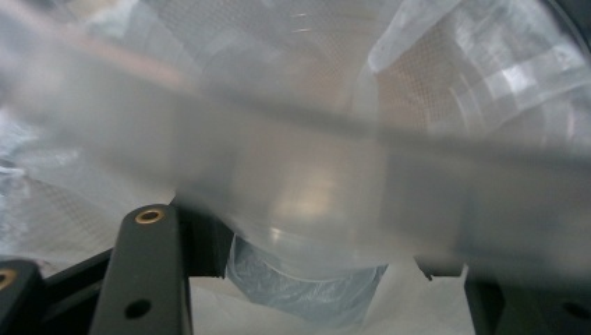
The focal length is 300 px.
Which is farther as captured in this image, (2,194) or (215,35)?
(215,35)

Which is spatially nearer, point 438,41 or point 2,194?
point 2,194

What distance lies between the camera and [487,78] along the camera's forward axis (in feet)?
0.456

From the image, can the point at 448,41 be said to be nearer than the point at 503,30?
No

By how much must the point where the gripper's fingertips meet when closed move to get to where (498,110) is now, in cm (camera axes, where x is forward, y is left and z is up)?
(2.7, -8.4, 2.8)

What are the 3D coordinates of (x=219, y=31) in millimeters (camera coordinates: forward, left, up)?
(188, 48, 85)

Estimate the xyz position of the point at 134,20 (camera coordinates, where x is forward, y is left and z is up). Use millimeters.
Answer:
(158, 85, 78)

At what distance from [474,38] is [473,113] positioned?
0.117ft

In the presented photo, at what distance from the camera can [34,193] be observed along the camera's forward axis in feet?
0.331

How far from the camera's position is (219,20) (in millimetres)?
183

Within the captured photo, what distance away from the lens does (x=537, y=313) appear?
5.1 centimetres

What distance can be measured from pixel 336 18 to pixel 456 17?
0.231 feet

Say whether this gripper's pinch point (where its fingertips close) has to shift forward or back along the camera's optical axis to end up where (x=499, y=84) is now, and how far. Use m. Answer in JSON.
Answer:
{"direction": "forward", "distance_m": 0.023}

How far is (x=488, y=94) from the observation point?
0.140m

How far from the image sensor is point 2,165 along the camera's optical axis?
0.110 metres

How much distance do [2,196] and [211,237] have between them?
3.40 inches

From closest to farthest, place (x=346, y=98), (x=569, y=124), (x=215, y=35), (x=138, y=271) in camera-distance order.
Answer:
(x=138, y=271), (x=569, y=124), (x=215, y=35), (x=346, y=98)

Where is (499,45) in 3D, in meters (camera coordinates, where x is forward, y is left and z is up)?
(0.135, -0.092, 0.055)

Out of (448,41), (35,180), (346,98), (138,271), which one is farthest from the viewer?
(346,98)

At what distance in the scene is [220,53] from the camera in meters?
0.199

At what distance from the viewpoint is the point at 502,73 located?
0.134m

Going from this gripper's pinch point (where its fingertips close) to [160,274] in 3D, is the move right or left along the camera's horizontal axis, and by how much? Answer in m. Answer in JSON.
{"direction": "left", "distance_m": 0.034}

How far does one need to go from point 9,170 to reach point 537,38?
0.214m

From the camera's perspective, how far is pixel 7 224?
103mm

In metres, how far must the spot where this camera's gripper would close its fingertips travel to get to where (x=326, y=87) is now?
0.142
